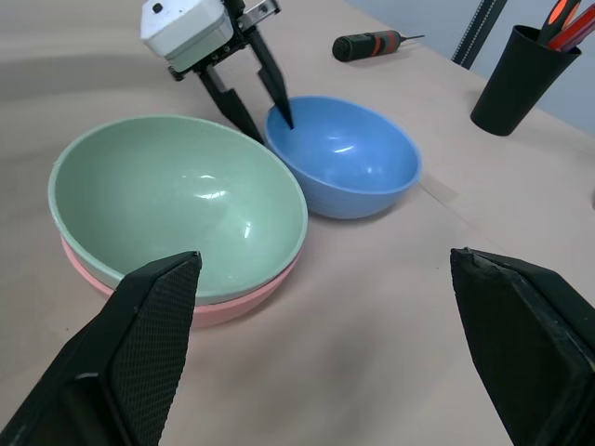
Q1. Roughly how far is the blue bowl located at column 349, row 158 from the spot at pixel column 183, row 231 in the actual scene?
A. 36.3 cm B. 18.2 cm C. 12.9 cm D. 25.7 cm
A1. B.

Q2. Please verify whether the lens is less than 20 cm from the blue bowl located at column 349, row 158.
A. No B. Yes
A2. A.

Q3. Compared to the spot at pixel column 352, row 404, how much farther from the lens is the spot at pixel column 183, row 231?
A. 6.1 cm B. 3.1 cm C. 8.5 cm D. 4.3 cm
A3. D.

